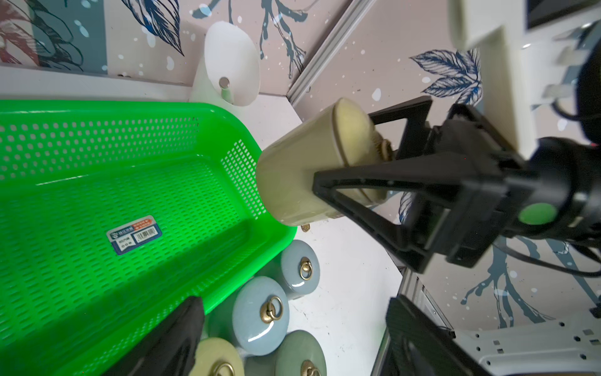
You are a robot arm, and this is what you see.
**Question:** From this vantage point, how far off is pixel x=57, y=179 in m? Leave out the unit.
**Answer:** 0.265

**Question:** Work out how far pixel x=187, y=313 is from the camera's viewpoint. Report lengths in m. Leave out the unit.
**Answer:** 0.082

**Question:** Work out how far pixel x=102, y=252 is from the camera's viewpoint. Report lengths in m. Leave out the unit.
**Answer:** 0.262

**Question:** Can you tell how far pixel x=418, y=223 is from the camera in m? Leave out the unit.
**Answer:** 0.119

